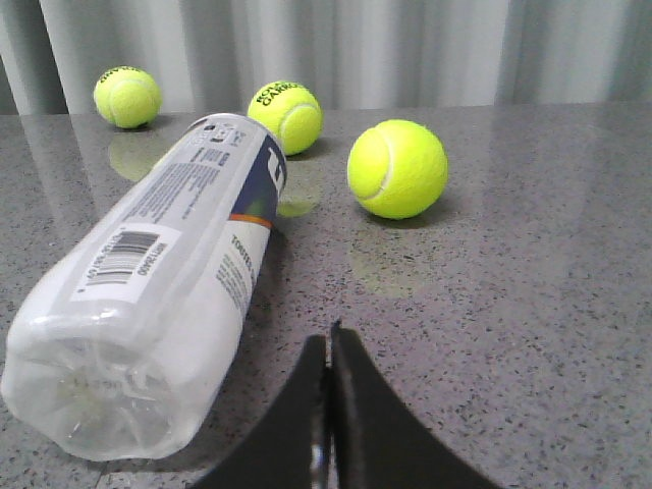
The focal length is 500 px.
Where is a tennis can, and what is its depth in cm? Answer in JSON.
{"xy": [169, 295], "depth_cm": 16.6}
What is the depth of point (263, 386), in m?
0.209
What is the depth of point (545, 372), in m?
0.209
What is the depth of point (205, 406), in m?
0.165
